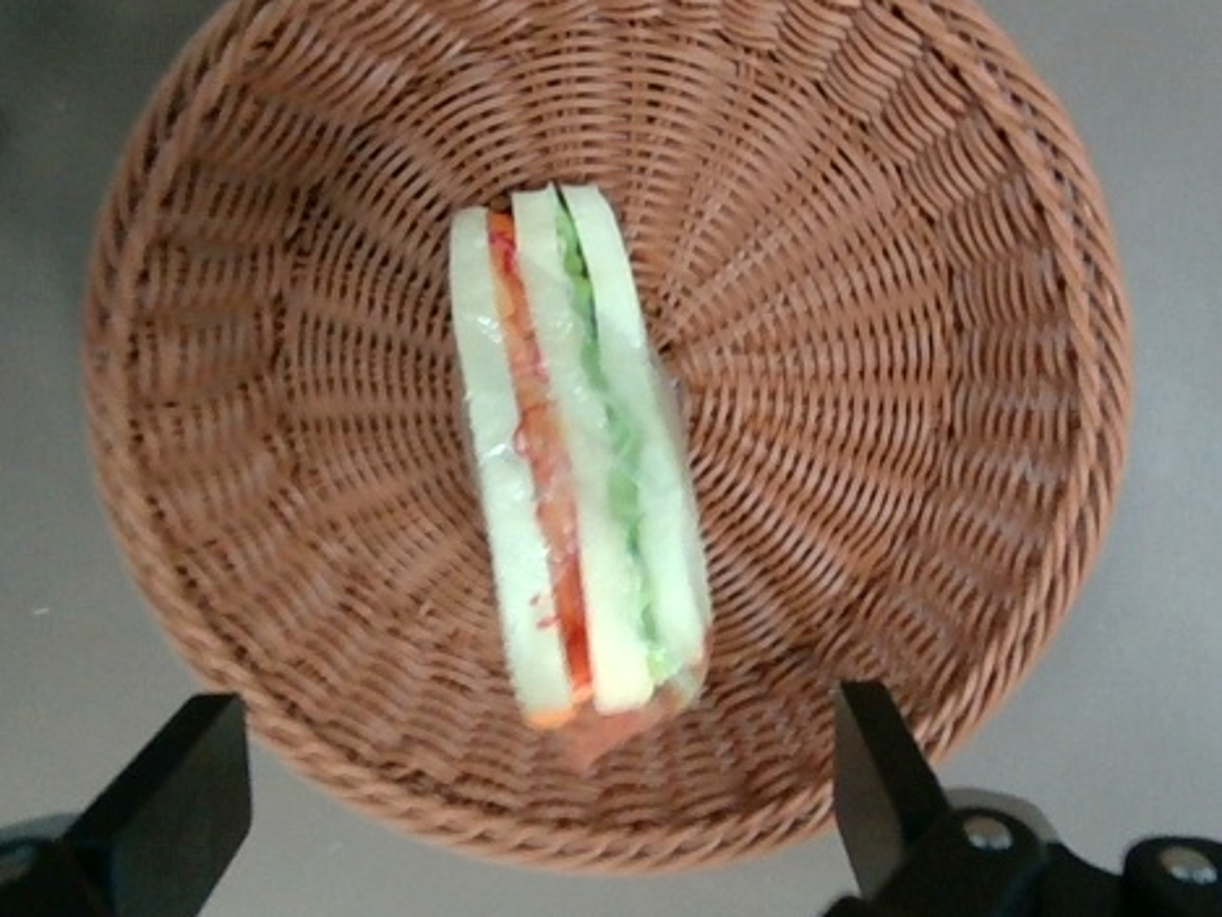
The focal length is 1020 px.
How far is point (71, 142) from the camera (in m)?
0.323
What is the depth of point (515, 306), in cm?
27.9
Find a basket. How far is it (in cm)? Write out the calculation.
Pixel: (943, 58)
Opposite edges: (228, 3), (983, 714)
Span in the image = √((983 - 228)² + (714 - 3)²) = 1037 px
True span ≈ 28.9 cm
Distance from the camera = focal length × true span / span in the image = 1020 × 28.9 / 1037 = 28.4 cm
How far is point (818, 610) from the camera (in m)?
0.341
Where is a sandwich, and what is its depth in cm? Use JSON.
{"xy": [578, 479], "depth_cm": 25.2}
